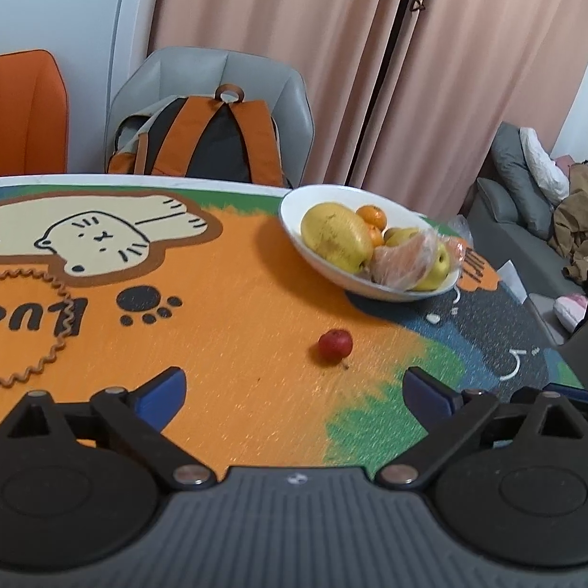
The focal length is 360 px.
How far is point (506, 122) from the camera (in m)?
1.683
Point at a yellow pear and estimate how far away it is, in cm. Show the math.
Pixel: (332, 230)
Endpoints: (305, 212), (371, 258)
Span in the image = √((371 - 305)² + (258 - 212)²) = 80 px
Physical span ≈ 7.3 cm
Distance from the camera = focal length × physical span / span in the image = 360 × 7.3 / 80 = 32.9 cm
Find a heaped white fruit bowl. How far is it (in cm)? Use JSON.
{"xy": [300, 200], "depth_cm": 39.0}
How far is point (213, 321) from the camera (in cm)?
26.7
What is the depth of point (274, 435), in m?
0.206
